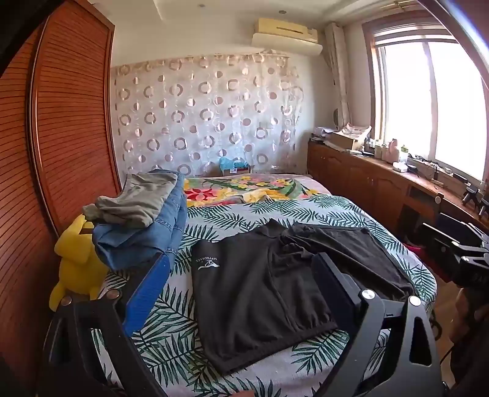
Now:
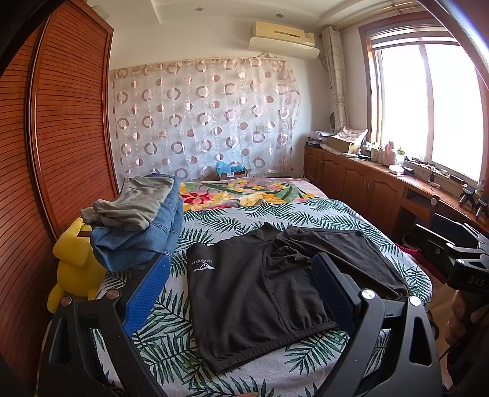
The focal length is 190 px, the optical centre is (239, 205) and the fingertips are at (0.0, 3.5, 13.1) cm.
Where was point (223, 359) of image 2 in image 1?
[229, 360]
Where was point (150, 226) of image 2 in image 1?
[153, 222]
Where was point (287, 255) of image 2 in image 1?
[293, 252]
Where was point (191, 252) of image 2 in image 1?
[196, 249]
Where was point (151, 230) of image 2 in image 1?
[154, 227]
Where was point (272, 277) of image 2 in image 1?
[279, 275]
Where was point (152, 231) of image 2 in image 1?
[155, 228]
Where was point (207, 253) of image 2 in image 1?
[212, 250]
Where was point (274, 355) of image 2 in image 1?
[281, 355]
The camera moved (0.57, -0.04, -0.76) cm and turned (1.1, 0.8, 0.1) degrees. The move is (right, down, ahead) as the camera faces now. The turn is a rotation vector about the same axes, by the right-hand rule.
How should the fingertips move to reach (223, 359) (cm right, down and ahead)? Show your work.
In image 1: (229, 360)
Lens distortion: too large to triangulate
Depth ≈ 18.2 cm
Right of the camera ≈ -2.0 cm
Down from the camera ≈ 19.8 cm
Offset = (right, down, depth) − fingertips = (-2.0, 19.8, 18.2) − (0.0, 3.5, 13.1) = (-2.0, 16.3, 5.1) cm
Is that point where the fingertips would close? no
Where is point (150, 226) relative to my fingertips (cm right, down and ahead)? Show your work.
In image 1: (153, 222)
Lens distortion: small
Without the rotation = (153, 222) rotated by (-1.1, -0.8, -0.1) degrees = (150, 226)
Shift in x = 150 − 150 = 0 px, too small to triangulate
Depth ≈ 33.1 cm
Right of the camera ≈ -16.9 cm
Down from the camera ≈ 4.0 cm
Offset = (right, down, depth) − fingertips = (-16.9, 4.0, 33.1) − (0.0, 3.5, 13.1) = (-16.9, 0.5, 20.0) cm
Is that point where the fingertips would close? no
